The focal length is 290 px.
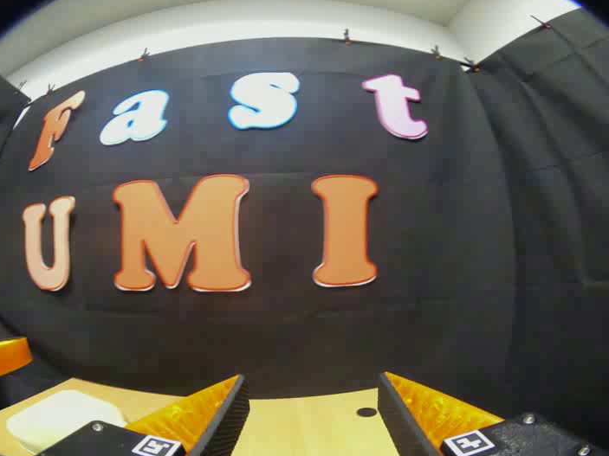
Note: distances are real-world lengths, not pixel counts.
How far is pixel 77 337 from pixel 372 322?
0.882 meters

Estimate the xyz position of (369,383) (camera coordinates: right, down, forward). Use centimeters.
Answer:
(19.3, 51.2, 67.8)

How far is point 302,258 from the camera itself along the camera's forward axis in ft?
2.178

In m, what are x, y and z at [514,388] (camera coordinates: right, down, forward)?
(0.607, 0.493, 0.489)

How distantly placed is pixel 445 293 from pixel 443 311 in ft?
0.199

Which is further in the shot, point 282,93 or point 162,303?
point 282,93

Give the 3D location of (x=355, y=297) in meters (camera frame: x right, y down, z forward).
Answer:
(0.131, 0.198, 0.678)

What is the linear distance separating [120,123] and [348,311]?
884 millimetres

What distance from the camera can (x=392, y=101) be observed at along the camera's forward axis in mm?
733

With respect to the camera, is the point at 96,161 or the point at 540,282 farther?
the point at 96,161

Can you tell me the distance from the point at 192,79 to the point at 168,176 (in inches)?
14.10

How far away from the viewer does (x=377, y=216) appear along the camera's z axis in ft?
2.274

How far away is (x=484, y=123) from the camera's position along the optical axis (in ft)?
2.351

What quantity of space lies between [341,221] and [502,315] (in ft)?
1.769

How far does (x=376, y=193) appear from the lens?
69.6cm

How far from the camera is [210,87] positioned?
667mm

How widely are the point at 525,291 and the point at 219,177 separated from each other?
0.868 metres

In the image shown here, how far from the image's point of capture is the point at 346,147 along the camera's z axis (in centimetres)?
69.5

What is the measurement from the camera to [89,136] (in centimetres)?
60.7

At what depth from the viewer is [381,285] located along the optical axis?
68.8 cm
